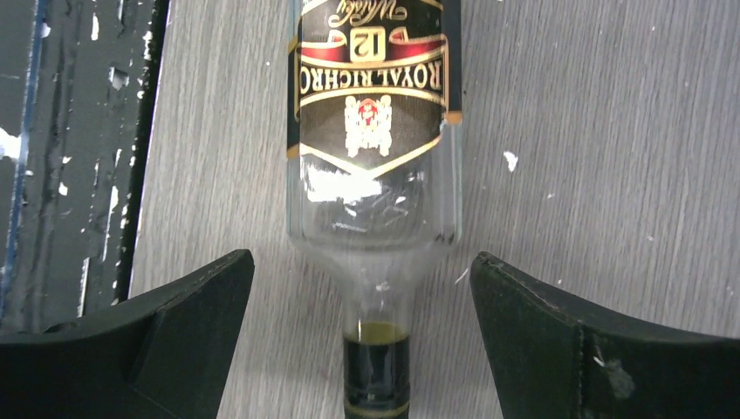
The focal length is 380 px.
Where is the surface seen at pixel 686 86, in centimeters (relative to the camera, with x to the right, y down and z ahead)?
(16.3, -6.5, 19.0)

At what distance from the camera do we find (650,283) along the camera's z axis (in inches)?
7.61

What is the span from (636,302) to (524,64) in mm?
136

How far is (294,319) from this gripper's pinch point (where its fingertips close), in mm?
73

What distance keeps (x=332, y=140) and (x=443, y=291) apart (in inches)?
4.23

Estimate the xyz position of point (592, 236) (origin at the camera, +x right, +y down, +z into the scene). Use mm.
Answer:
(117, 12, 194)

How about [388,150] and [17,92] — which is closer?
[388,150]

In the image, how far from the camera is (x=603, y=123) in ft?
0.630

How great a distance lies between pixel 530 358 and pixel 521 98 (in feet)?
0.466

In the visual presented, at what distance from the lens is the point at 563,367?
8.0 cm

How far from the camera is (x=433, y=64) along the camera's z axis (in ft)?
0.422

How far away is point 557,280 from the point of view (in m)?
0.195

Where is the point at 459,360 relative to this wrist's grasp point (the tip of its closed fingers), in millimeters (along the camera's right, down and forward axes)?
(53, 59, 49)

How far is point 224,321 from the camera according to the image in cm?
12.3

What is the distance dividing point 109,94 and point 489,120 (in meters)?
0.202

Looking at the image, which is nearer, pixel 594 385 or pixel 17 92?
pixel 594 385

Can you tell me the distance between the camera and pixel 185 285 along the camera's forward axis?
10.7 cm

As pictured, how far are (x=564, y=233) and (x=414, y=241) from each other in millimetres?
105

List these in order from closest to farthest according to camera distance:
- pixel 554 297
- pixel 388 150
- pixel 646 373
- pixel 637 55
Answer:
pixel 646 373 < pixel 554 297 < pixel 388 150 < pixel 637 55

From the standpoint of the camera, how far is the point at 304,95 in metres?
0.132

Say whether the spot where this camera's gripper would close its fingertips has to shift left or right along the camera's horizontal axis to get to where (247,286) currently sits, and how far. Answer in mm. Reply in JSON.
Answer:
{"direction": "left", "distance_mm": 44}

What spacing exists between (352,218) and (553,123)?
12.8 centimetres

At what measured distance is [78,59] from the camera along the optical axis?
0.200m

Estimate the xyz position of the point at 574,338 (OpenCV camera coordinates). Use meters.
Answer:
(0.042, 0.025, 0.076)

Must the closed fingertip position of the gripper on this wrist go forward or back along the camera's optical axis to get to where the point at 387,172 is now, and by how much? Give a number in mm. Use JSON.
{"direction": "back", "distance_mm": 20}

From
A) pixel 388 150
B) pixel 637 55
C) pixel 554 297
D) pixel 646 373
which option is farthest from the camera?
pixel 637 55
